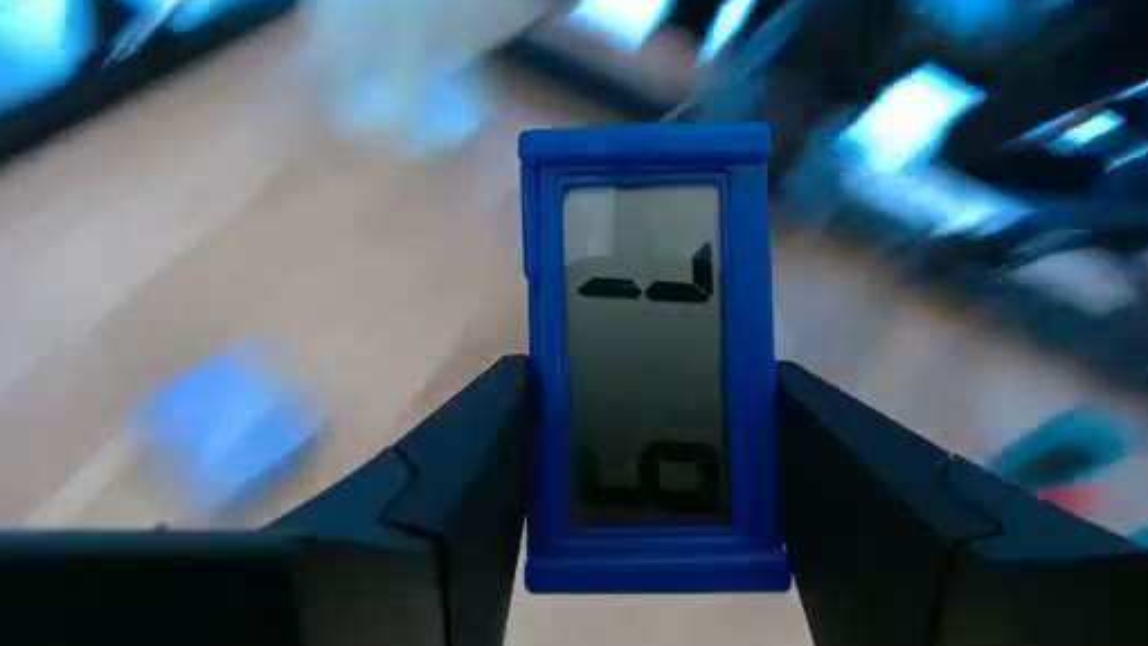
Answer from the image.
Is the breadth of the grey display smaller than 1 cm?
no
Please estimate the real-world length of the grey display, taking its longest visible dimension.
close to 4.4 cm
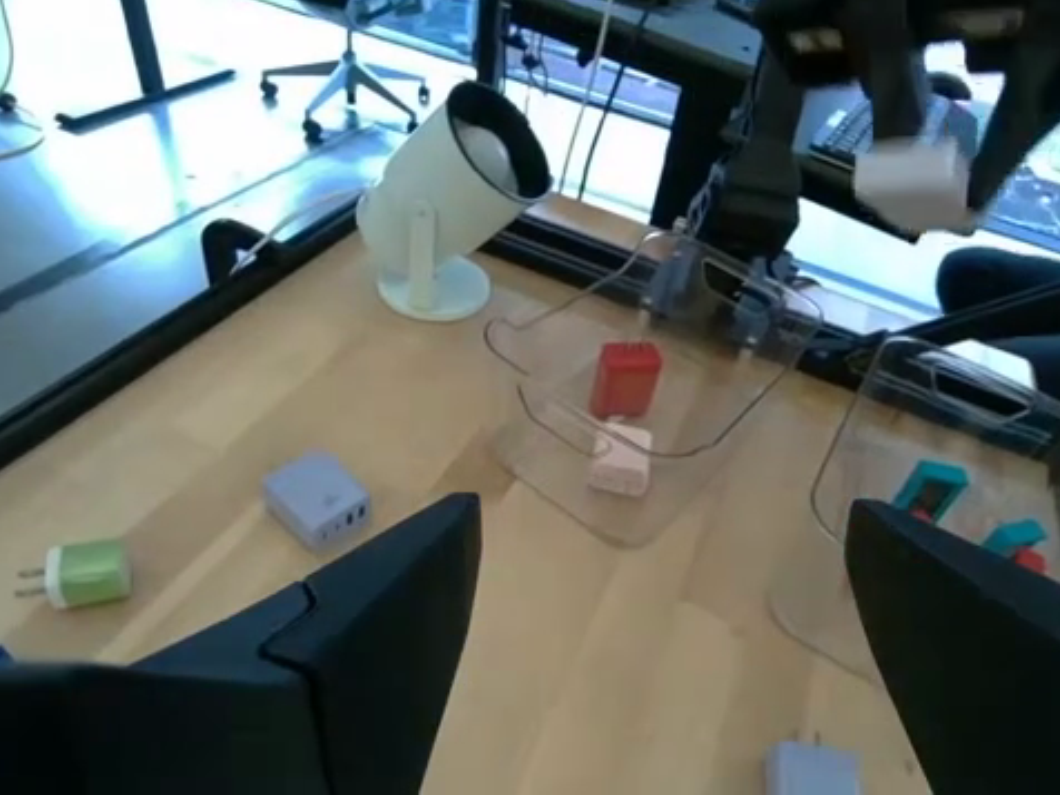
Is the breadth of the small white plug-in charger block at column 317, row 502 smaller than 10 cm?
yes
